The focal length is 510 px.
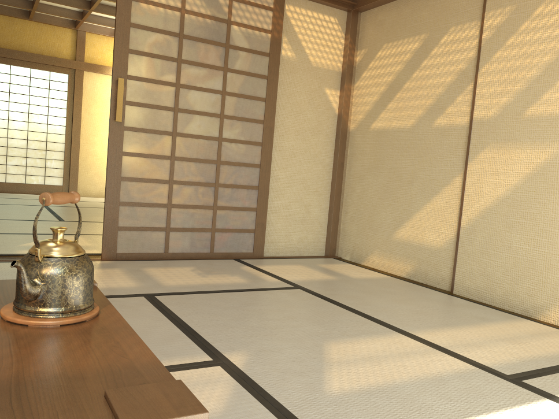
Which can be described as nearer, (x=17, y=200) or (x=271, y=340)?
(x=271, y=340)

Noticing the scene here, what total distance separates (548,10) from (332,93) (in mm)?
1947

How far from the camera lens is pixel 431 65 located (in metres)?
3.88

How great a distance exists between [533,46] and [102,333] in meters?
3.07

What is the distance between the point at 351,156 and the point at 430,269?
135cm

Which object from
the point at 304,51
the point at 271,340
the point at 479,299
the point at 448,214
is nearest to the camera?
the point at 271,340

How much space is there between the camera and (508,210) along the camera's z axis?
3.24m

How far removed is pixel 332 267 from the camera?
163 inches

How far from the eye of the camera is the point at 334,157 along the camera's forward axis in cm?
472

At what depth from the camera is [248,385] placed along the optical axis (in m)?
1.74

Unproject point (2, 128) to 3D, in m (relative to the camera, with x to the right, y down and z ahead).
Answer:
(-4.60, -1.35, 8.53)

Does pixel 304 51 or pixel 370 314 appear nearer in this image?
pixel 370 314

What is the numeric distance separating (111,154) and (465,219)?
8.22 ft

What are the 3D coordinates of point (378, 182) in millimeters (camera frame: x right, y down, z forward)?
(840, -229, 4335)

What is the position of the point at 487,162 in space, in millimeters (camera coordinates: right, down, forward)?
(1373, -310, 3394)

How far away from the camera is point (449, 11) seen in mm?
3753

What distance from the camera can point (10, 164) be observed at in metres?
8.65

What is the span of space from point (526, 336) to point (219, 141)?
2530 mm

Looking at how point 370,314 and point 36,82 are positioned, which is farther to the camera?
point 36,82

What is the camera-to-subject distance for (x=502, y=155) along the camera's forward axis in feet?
10.8

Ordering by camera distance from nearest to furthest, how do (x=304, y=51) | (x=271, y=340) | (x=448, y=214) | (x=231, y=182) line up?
(x=271, y=340)
(x=448, y=214)
(x=231, y=182)
(x=304, y=51)

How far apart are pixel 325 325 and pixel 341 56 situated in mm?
2924

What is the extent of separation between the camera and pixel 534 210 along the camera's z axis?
3092 millimetres
